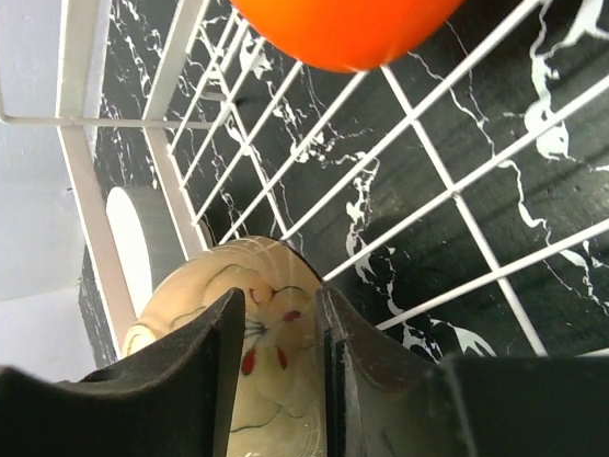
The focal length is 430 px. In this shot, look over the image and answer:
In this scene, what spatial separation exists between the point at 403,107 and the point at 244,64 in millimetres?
140

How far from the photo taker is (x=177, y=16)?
0.227 m

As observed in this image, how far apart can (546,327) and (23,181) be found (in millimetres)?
747

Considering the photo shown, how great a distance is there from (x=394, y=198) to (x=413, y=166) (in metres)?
0.018

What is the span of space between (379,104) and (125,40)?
38.6 centimetres

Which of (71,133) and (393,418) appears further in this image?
(71,133)

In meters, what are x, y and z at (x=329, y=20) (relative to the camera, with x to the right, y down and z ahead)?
(0.007, -0.056, 0.119)

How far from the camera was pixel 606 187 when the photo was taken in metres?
0.133

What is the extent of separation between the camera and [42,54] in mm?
519

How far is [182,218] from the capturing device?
272 millimetres

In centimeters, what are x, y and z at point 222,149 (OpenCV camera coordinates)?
(-6.2, -5.9, 32.8)

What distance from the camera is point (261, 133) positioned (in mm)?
283

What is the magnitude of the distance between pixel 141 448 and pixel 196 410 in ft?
0.115

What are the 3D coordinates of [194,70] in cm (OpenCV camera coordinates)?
(-8.8, -12.6, 34.9)

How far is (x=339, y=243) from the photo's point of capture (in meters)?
0.235

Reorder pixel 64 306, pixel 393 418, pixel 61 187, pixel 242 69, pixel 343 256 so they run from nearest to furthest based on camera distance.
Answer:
1. pixel 393 418
2. pixel 343 256
3. pixel 242 69
4. pixel 61 187
5. pixel 64 306

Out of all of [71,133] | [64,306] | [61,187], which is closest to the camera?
[71,133]

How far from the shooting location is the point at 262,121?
10.93 inches

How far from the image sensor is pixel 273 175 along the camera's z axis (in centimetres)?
27.8

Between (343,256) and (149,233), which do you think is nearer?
(343,256)

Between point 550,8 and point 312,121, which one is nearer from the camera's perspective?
point 550,8

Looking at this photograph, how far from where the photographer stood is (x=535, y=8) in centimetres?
14.3

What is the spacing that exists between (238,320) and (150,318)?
0.147 ft
